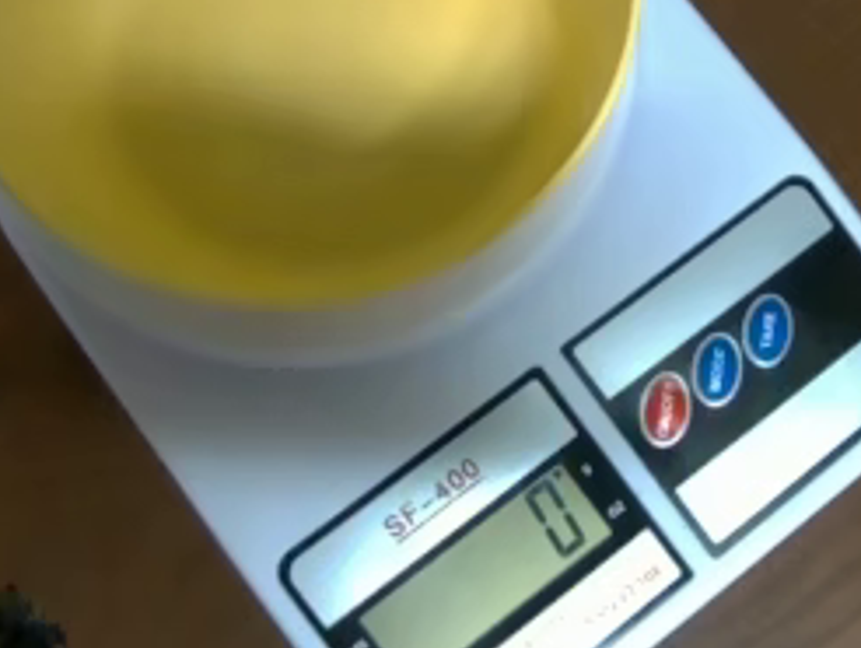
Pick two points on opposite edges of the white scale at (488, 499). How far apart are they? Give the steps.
Actual size ≈ 15.1 cm
Opposite edges: (204, 518), (768, 104)
Size in the image = √((768 − 204)² + (518 − 104)²) = 700 px
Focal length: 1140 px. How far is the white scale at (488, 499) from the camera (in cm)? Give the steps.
Depth = focal length × actual size / size in the image = 1140 × 15.1 / 700 = 24.6 cm
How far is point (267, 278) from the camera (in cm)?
21.4
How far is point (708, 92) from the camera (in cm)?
25.8
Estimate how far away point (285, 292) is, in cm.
19.0
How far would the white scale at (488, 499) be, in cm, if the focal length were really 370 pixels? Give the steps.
Depth = focal length × actual size / size in the image = 370 × 15.1 / 700 = 8.0 cm
